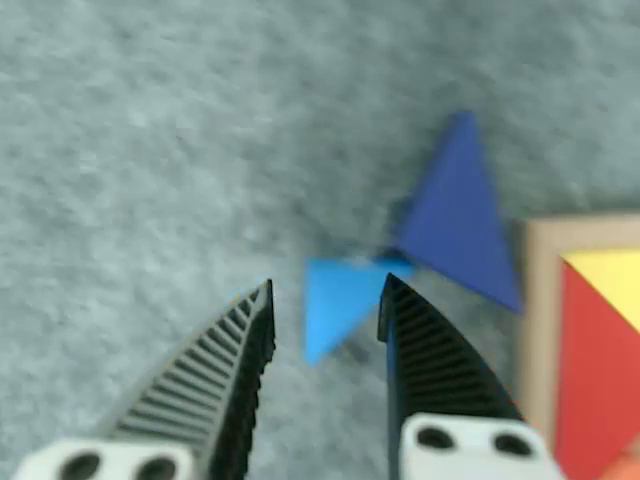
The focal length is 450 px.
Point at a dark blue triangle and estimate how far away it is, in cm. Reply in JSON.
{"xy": [452, 229], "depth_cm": 14.0}
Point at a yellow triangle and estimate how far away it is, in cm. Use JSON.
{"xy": [612, 270], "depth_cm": 14.4}
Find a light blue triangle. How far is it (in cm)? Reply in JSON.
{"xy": [343, 289], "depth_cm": 14.9}
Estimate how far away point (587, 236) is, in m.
0.142
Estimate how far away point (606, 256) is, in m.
0.143
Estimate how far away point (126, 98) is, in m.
0.138
